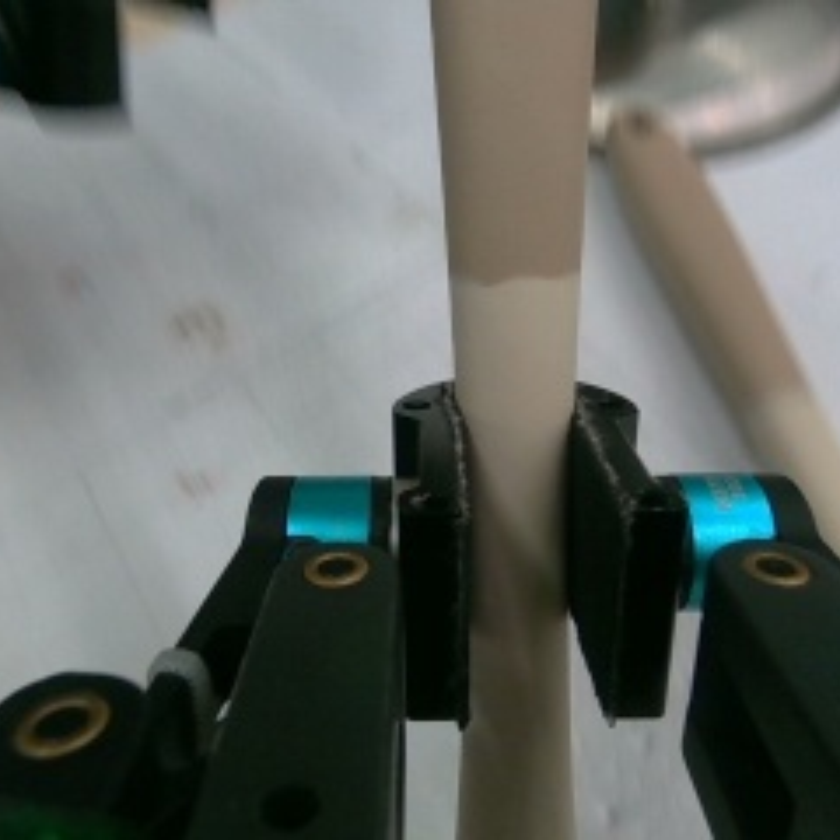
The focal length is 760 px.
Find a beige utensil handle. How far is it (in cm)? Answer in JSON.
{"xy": [673, 215], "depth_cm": 20.1}
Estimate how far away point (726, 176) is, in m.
0.232
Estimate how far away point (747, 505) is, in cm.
7.8
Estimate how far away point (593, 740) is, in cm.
14.4
